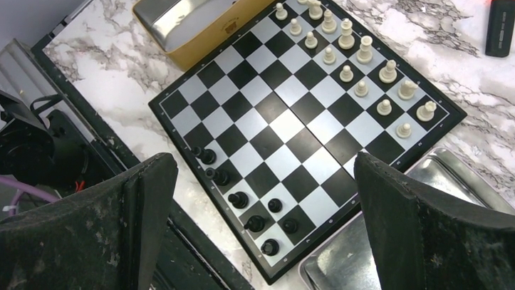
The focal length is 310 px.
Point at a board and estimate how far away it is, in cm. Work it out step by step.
Location: (261, 105)
Edges: (208, 194), (388, 48)
Size in the image = sqrt((388 - 208)^2 + (194 - 48)^2) = 232 px
Actual size: about 28.0 cm
Distance from the camera = focal length * actual size / size in the image = 310 * 28.0 / 232 = 37.4 cm
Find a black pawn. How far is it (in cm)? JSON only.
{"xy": [238, 199], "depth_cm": 34.4}
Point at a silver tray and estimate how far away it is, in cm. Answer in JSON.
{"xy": [338, 266], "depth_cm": 32.4}
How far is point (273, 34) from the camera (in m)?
0.417
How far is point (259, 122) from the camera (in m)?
0.381
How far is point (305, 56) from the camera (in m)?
0.396
